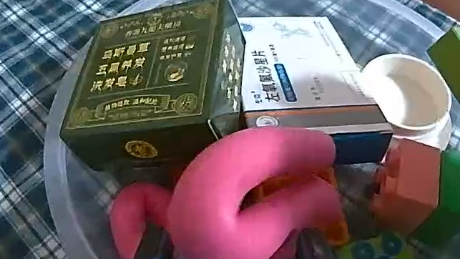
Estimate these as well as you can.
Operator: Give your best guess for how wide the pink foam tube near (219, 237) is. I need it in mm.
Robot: 32
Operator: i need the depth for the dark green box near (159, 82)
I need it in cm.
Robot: 16.3
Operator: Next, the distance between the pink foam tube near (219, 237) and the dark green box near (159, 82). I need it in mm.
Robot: 77
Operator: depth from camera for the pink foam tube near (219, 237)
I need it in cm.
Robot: 10.3
